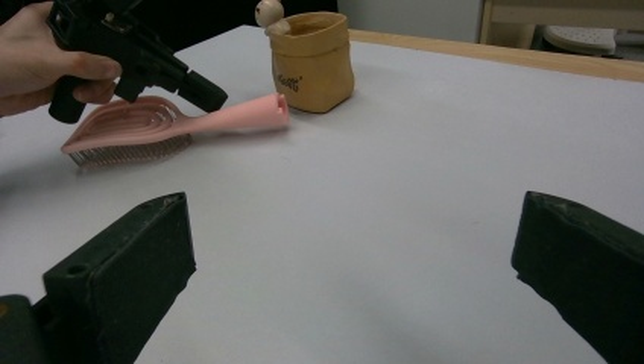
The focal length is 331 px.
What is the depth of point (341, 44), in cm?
30.2
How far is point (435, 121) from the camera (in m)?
0.284
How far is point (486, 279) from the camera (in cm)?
16.6
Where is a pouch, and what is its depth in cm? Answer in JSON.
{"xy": [312, 68], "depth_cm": 29.9}
